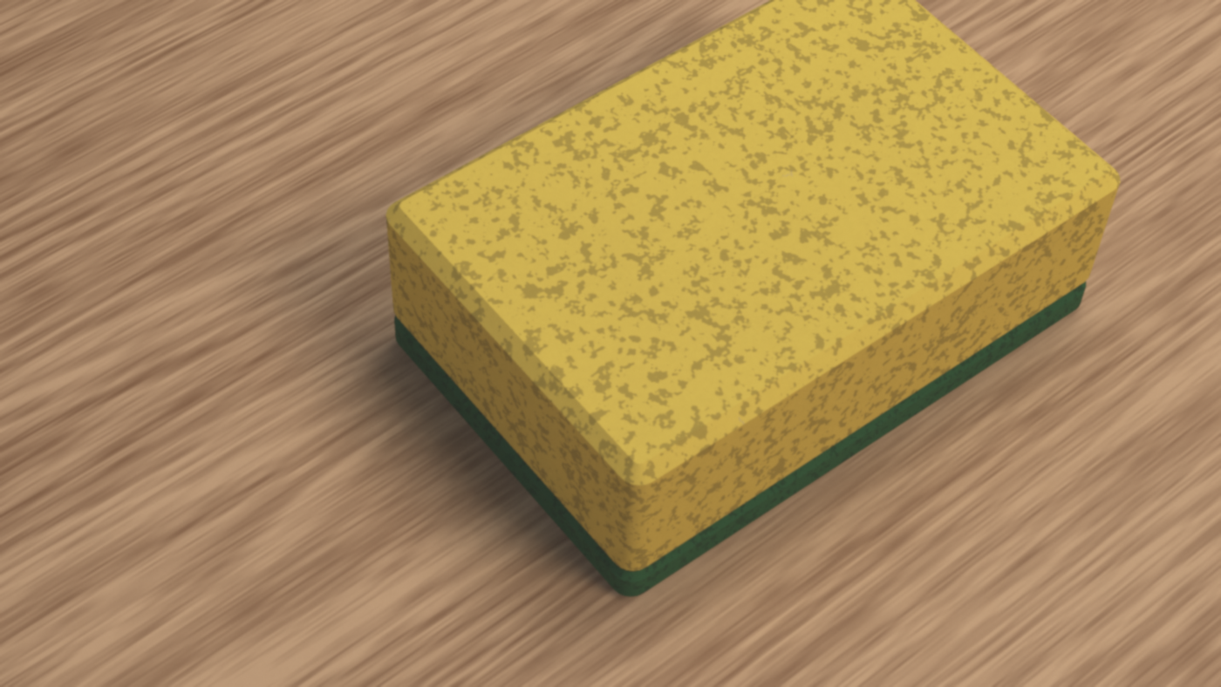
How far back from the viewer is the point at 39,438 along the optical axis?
1.053 ft

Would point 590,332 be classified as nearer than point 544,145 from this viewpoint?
Yes

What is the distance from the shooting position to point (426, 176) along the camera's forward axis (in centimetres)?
35.4

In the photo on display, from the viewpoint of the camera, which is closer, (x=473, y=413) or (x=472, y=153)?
(x=473, y=413)

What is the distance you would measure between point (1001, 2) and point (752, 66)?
0.075 m

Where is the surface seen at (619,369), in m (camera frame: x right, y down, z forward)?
(0.001, 0.003, 0.293)

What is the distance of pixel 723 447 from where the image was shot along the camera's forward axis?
29.2cm

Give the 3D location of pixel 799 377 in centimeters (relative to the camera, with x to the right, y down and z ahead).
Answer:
(2.5, 0.5, 29.4)

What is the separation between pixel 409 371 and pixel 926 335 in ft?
0.255

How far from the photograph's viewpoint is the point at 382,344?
333mm

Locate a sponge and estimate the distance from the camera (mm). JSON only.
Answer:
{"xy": [741, 269], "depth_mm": 304}

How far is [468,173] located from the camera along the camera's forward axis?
1.027ft

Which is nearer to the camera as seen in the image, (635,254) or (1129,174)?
(635,254)

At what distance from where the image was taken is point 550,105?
0.364 meters

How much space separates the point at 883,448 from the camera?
32.5 cm

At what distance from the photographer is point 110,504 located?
315 millimetres

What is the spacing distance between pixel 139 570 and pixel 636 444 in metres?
0.075

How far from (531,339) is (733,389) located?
0.028 metres
